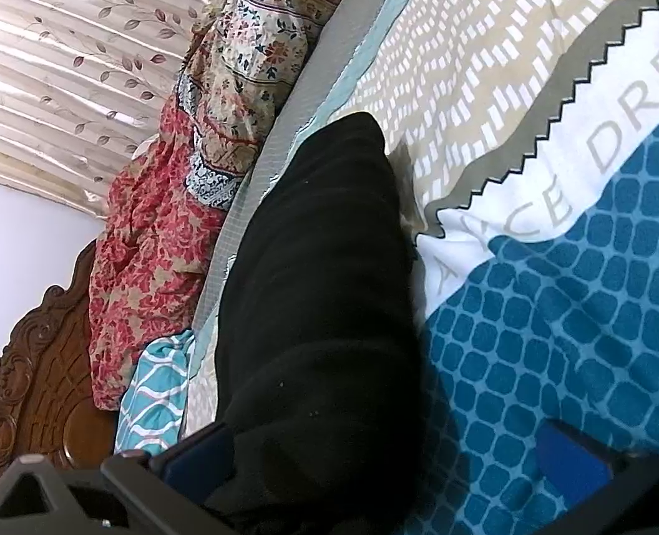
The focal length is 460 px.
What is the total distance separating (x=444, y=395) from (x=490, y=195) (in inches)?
3.08

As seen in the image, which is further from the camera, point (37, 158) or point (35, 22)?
point (37, 158)

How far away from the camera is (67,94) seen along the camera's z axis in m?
1.316

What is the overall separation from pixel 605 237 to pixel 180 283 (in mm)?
915

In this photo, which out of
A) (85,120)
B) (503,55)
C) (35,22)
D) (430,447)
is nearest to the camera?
(430,447)

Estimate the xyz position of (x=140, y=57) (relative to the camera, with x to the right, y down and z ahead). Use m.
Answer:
(-0.600, -0.662, 1.255)

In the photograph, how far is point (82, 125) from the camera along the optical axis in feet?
4.579

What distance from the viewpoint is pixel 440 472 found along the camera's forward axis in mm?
147

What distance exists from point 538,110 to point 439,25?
0.157m

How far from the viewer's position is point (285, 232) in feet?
0.711

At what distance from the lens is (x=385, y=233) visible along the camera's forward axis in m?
0.205

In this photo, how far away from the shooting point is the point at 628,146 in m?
0.110

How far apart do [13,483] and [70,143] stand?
1.694 m

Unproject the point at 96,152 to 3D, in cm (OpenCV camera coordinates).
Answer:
(-83.7, -42.2, 147.1)

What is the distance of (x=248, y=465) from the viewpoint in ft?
0.421

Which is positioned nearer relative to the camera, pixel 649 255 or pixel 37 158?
pixel 649 255

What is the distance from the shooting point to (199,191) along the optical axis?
832 mm

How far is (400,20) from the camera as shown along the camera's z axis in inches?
14.17

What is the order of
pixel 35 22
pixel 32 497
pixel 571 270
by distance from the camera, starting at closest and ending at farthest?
pixel 32 497
pixel 571 270
pixel 35 22

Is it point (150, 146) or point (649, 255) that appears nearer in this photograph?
point (649, 255)

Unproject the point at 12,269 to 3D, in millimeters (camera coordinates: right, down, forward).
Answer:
(-1106, -22, 1331)

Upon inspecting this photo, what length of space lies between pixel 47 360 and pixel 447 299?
4.229 feet

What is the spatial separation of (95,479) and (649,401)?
0.123 m
